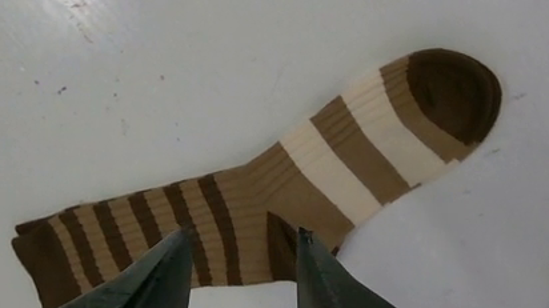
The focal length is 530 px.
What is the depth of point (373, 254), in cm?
35.4
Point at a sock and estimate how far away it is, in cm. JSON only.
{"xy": [420, 114], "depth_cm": 30.7}
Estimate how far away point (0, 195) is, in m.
0.349
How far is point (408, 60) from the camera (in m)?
0.296
